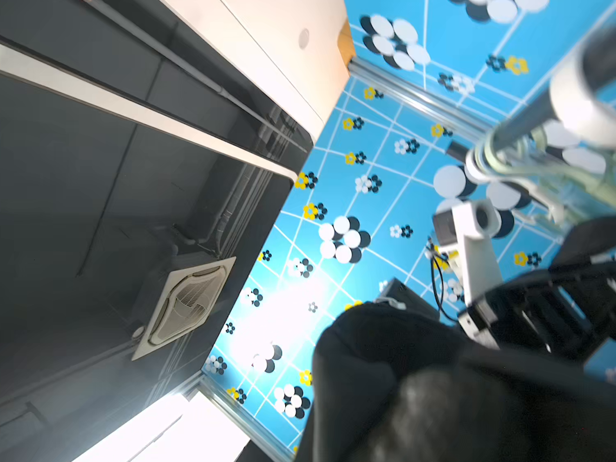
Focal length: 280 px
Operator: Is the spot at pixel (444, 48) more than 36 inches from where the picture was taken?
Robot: nope
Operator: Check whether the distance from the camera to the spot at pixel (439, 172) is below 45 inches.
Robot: yep
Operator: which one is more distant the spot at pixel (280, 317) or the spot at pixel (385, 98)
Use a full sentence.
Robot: For the spot at pixel (280, 317) versus the spot at pixel (385, 98), the deeper object is the spot at pixel (280, 317).
